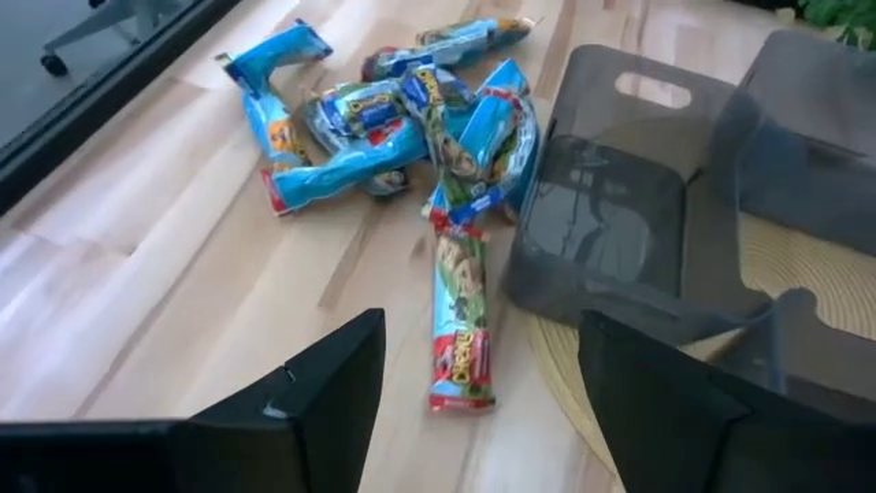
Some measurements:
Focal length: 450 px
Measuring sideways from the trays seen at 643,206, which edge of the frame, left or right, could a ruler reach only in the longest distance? left
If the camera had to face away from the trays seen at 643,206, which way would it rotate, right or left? left
